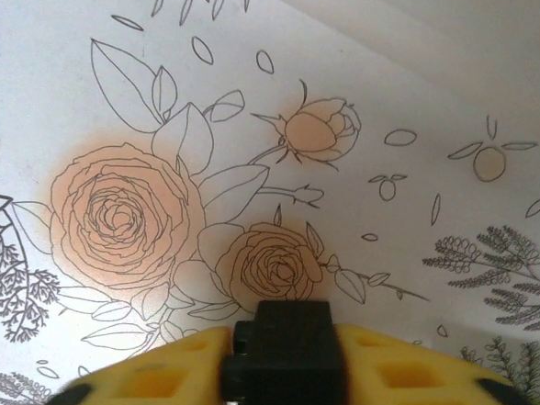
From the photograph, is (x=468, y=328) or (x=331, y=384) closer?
(x=331, y=384)

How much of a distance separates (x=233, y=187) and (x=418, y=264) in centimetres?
5.5

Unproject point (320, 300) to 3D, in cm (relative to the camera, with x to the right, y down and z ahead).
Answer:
(1.4, 2.7, 9.9)

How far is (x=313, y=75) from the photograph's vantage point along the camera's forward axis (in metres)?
0.090

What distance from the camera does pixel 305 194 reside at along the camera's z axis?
95 millimetres

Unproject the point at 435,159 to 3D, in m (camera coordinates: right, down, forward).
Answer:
(0.044, -0.011, 0.094)

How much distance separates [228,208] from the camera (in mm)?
95

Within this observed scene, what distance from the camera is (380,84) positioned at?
9.1cm

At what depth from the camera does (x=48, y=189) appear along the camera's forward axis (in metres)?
0.093

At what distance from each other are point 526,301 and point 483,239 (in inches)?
0.94

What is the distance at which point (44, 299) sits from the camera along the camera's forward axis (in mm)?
98

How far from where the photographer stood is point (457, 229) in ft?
0.318

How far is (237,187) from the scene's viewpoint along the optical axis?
0.308ft

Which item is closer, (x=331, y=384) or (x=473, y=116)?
(x=331, y=384)

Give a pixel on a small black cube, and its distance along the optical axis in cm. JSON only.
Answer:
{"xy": [284, 348], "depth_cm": 7.6}
